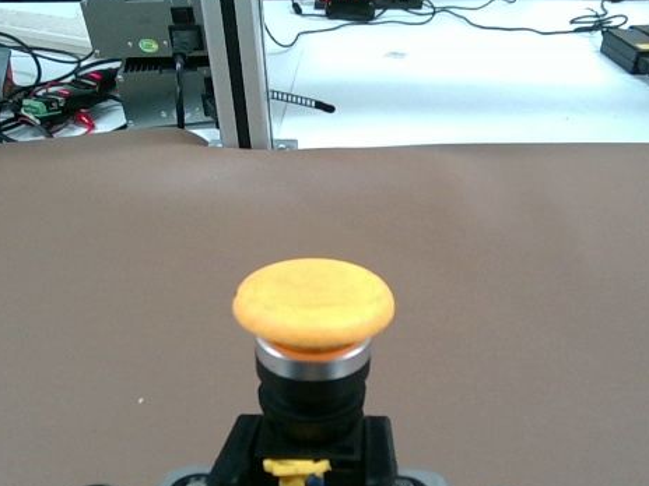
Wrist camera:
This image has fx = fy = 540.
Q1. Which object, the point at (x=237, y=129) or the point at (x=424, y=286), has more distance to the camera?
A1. point at (x=237, y=129)

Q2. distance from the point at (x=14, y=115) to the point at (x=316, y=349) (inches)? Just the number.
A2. 21.2

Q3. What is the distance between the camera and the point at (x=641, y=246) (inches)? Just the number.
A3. 13.5

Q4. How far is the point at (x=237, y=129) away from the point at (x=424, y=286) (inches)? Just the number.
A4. 9.1

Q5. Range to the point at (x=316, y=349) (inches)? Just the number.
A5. 4.5

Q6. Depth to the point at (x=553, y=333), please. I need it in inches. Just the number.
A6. 11.1

